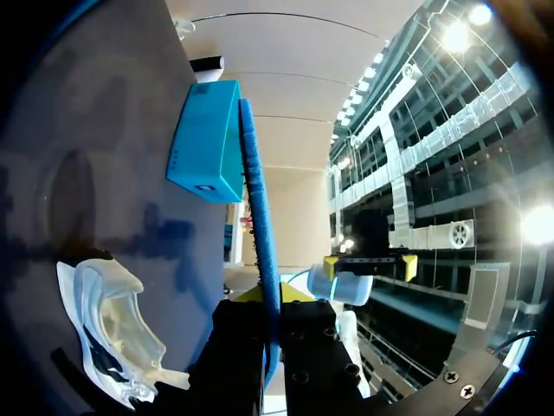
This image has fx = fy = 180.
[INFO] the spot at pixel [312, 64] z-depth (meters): 1.32
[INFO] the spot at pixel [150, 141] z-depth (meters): 0.29
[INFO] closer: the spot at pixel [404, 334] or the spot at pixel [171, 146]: spot at pixel [171, 146]
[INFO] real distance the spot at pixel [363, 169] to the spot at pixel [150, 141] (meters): 6.66
